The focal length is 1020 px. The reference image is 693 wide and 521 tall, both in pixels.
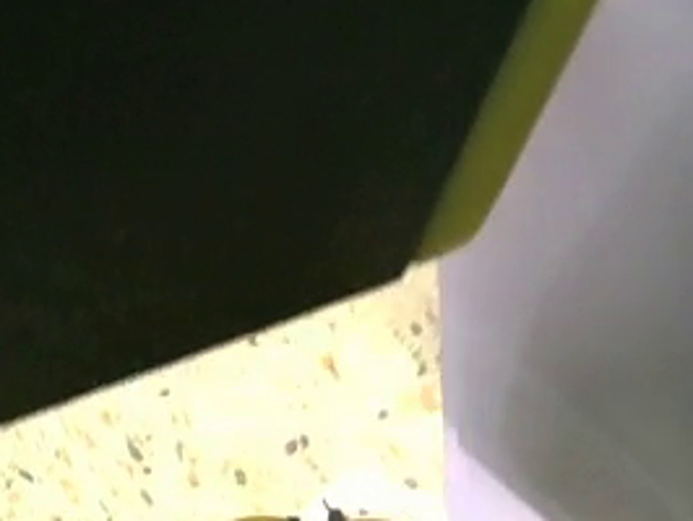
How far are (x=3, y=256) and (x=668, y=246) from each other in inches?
2.44

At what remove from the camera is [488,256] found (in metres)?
0.104

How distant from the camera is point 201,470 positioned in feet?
0.475

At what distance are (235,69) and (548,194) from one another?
0.183 ft

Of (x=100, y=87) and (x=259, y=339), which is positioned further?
(x=259, y=339)

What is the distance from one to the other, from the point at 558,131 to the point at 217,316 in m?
0.046

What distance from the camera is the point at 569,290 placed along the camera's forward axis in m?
0.099

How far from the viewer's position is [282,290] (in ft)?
0.200

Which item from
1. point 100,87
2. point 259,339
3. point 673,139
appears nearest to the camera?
point 100,87

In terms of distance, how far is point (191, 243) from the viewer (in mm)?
55

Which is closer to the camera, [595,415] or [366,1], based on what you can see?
[366,1]

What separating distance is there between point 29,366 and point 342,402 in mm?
70

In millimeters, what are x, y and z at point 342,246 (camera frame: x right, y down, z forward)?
(0, -1, 61)

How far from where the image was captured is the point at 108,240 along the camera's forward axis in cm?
5.2

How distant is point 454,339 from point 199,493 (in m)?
0.055

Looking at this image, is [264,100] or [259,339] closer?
[264,100]

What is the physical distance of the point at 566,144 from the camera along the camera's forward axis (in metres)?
0.095

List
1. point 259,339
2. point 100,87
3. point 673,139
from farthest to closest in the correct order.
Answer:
point 259,339
point 673,139
point 100,87

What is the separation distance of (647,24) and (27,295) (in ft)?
0.192

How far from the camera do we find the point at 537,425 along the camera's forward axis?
10.7 centimetres

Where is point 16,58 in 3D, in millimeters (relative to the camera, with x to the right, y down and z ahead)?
(-14, -8, 42)

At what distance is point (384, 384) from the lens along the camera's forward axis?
0.388 feet

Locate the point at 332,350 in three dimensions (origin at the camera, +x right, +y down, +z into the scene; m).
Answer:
(-0.002, 0.010, 0.122)
